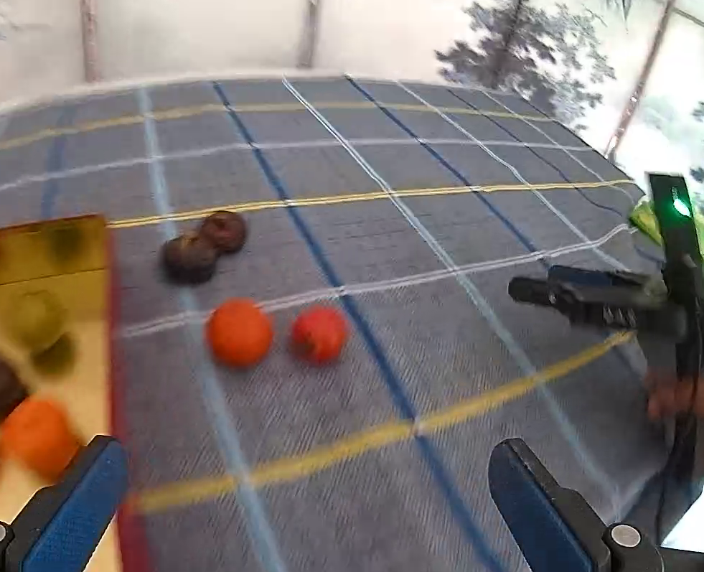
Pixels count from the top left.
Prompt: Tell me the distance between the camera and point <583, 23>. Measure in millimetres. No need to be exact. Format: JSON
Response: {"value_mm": 912}

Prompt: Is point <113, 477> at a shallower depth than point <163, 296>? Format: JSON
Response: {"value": true}

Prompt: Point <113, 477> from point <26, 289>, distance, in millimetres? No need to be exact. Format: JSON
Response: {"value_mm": 235}

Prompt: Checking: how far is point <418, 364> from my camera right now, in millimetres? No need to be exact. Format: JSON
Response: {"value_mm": 272}

